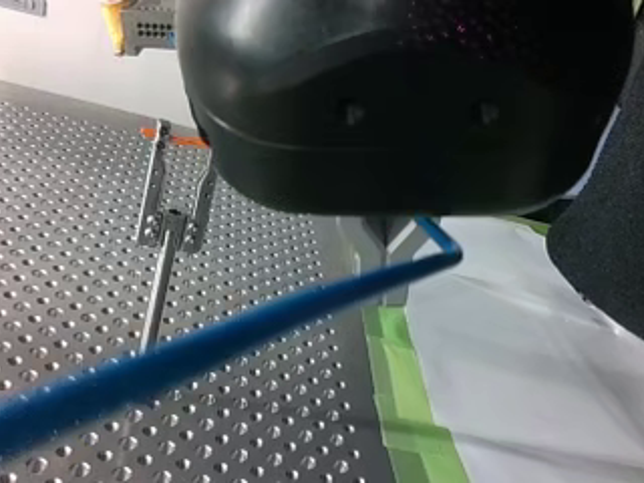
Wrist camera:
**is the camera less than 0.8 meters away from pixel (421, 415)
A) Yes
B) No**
A

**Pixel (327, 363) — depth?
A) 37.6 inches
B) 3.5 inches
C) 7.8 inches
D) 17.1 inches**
D

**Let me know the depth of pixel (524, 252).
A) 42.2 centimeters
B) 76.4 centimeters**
B

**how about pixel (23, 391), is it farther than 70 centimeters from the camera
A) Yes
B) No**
B

